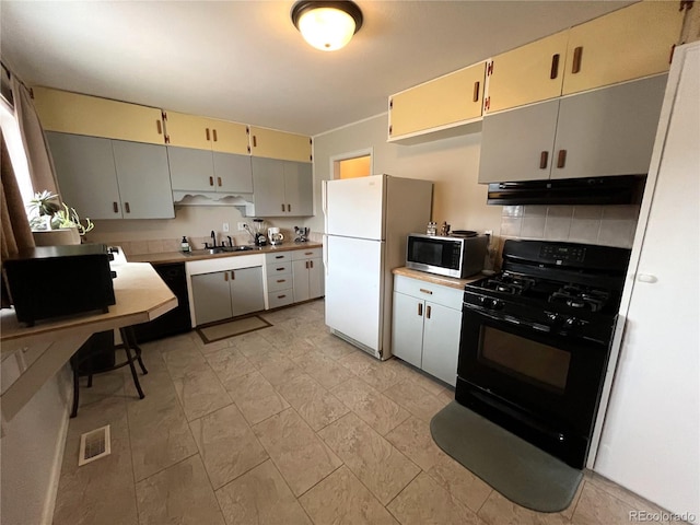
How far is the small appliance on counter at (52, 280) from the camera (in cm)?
88.9
